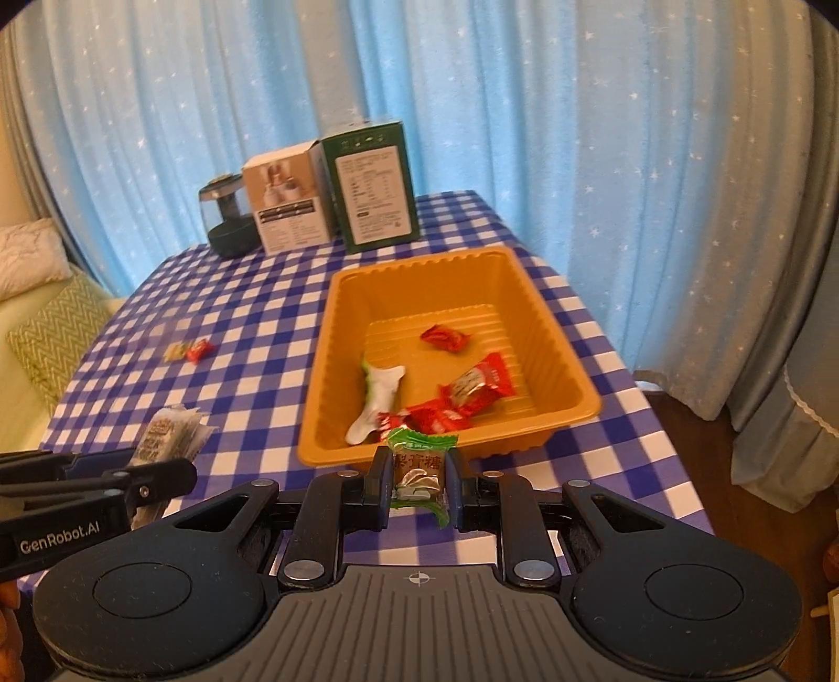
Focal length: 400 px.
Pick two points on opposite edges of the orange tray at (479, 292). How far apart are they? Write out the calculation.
Physical size: about 21.9 cm
Edges: (312, 373), (568, 341)
Size in the image = sqrt((568 - 312)^2 + (373 - 341)^2) = 258 px
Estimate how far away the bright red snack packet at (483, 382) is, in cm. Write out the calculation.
Physical size: about 6.2 cm
Edges: (446, 402), (507, 370)
Size in the image = sqrt((507 - 446)^2 + (402 - 370)^2) = 69 px
Distance = focal length * physical size / size in the image = 400 * 6.2 / 69 = 35.9 cm
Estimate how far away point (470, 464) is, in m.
0.314
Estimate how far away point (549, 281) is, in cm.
50.3
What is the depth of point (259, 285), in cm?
61.5
